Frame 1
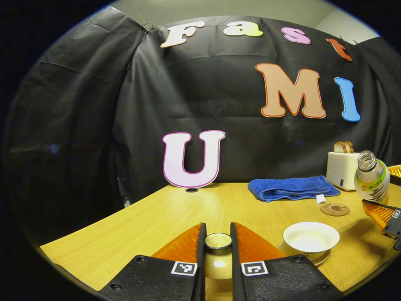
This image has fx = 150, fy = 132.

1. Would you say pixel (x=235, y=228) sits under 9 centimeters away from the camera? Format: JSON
{"value": false}
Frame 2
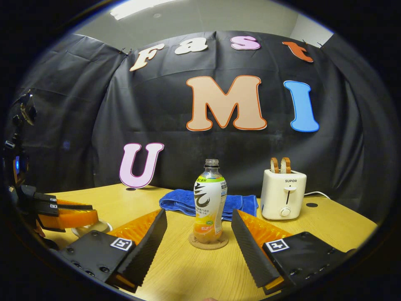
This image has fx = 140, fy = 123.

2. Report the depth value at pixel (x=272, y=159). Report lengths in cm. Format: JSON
{"value_cm": 43.5}
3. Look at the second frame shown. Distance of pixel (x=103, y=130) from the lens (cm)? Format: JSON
{"value_cm": 80.7}
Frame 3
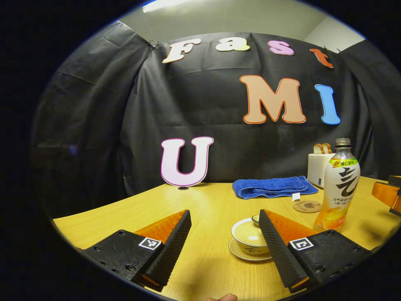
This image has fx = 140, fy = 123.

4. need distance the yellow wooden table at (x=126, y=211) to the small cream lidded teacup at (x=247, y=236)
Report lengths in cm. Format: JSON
{"value_cm": 32.0}
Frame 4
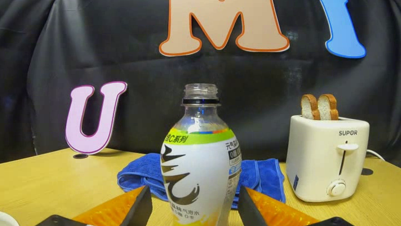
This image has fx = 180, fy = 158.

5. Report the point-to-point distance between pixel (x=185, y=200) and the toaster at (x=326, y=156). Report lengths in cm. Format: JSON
{"value_cm": 23.7}
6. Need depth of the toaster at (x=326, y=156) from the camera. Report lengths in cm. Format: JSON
{"value_cm": 22.2}
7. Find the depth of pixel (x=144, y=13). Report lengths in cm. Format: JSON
{"value_cm": 51.2}
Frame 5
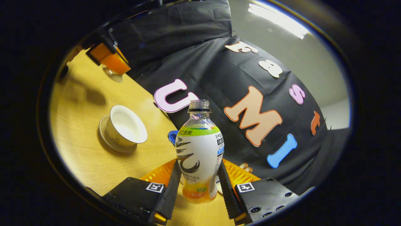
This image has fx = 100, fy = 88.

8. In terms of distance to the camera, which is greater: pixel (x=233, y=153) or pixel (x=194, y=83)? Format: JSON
{"value": "pixel (x=194, y=83)"}
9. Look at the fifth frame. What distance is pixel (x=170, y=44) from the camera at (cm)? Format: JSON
{"value_cm": 74.5}
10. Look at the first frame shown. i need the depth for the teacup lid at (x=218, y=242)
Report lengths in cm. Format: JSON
{"value_cm": 10.5}
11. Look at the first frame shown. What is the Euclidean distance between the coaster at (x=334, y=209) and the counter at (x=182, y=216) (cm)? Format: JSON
{"value_cm": 40.2}
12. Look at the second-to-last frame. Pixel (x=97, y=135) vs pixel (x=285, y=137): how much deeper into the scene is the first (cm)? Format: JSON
{"value_cm": 9.6}
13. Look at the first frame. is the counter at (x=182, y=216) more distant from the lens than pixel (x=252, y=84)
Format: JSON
{"value": false}
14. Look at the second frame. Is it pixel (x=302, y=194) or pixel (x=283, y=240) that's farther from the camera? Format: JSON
{"value": "pixel (x=302, y=194)"}
